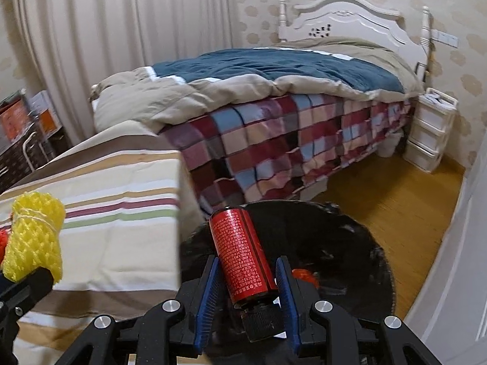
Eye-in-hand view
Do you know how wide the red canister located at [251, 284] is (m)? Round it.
approximately 0.02 metres
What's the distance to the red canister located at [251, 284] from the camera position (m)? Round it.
approximately 0.10 metres
